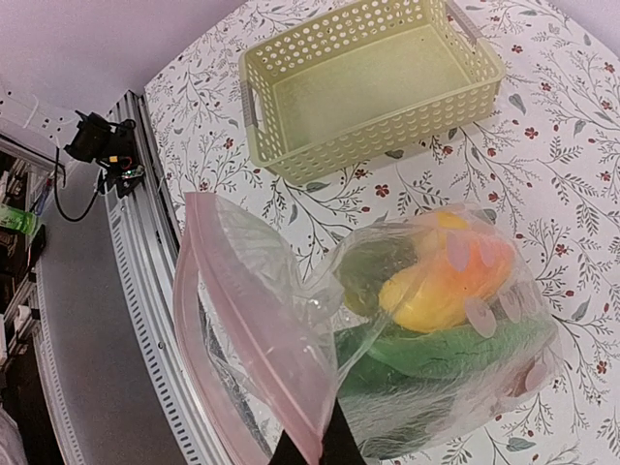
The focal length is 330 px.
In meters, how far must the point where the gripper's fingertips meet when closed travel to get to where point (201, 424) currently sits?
0.390

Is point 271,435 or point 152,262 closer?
point 271,435

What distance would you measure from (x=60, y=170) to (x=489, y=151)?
97.0cm

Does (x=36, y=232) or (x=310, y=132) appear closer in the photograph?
(x=310, y=132)

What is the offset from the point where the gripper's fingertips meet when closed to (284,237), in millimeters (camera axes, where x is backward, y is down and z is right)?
(-315, -44, -34)

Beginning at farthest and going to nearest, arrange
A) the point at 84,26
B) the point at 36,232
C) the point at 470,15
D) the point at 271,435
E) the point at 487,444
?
the point at 36,232, the point at 84,26, the point at 470,15, the point at 271,435, the point at 487,444

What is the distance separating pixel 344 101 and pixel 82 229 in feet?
1.962

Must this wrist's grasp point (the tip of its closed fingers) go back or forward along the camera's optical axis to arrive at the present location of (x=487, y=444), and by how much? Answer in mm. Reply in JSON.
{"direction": "forward", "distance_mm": 166}

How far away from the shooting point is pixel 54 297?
602 millimetres

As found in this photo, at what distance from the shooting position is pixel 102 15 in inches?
19.85

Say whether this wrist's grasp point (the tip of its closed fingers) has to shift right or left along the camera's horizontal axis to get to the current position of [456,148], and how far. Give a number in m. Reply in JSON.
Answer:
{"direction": "right", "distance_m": 0.170}

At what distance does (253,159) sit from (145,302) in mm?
303

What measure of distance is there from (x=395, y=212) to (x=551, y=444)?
31.9 cm

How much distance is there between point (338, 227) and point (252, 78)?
0.233 meters

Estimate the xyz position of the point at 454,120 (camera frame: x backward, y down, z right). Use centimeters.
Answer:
(-34.1, -12.6, 16.5)

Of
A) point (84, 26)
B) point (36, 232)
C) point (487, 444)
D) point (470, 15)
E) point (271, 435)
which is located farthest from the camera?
point (36, 232)

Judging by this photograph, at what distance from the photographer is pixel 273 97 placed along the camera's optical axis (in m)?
0.466

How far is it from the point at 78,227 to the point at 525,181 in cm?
81.9

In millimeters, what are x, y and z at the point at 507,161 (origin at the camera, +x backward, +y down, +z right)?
(-328, -80, 225)

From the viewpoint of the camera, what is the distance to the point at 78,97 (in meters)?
0.625

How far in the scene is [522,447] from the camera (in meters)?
0.243

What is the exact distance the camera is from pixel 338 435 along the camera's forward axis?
6.6cm

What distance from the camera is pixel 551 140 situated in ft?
1.017

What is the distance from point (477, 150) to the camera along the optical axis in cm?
34.5

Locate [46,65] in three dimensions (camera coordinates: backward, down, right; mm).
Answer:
(-509, -371, -595)

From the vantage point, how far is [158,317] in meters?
0.456

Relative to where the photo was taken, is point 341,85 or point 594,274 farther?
point 341,85
